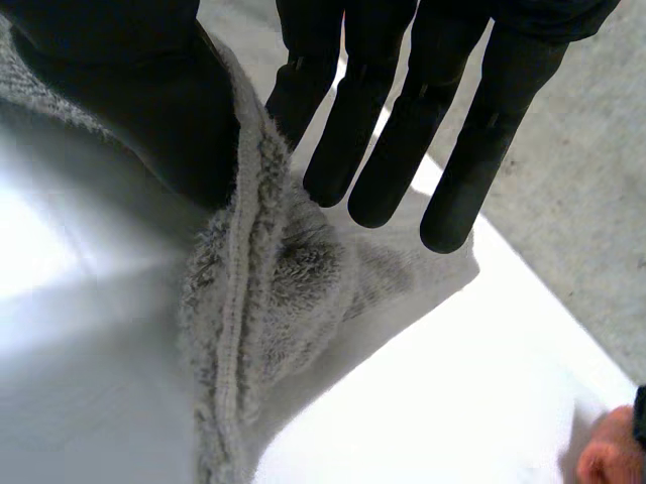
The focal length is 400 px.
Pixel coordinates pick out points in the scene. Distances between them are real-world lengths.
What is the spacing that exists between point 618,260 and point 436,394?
42.4 centimetres

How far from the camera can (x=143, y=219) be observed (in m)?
0.173

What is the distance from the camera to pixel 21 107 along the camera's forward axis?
0.167 metres

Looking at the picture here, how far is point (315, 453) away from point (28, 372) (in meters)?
0.104

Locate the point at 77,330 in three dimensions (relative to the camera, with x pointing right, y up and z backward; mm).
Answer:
(-80, -30, -130)

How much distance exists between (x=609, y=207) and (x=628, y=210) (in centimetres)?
2.0

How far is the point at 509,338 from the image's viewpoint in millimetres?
339

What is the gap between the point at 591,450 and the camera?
0.240 m

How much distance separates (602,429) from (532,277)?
0.908ft

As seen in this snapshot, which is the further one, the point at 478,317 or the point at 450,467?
the point at 478,317

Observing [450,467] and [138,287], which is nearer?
[138,287]

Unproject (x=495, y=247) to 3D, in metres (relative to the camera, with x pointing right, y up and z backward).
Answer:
(0.225, -0.011, -0.509)

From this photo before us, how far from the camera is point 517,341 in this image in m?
0.347

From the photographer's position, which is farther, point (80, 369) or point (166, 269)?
point (166, 269)

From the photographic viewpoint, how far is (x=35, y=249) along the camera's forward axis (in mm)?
138

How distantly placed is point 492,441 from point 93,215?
0.793 feet

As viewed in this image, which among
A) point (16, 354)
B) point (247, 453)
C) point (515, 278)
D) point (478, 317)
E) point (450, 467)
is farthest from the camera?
point (515, 278)

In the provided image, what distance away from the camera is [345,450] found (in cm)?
16.6

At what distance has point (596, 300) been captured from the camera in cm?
52.3

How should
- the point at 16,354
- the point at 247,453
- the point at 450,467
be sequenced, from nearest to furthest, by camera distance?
the point at 16,354, the point at 247,453, the point at 450,467

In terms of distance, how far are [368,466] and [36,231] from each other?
0.160m

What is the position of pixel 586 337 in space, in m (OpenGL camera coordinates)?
(0.349, -0.129, -0.513)

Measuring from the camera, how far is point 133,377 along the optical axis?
0.432 feet
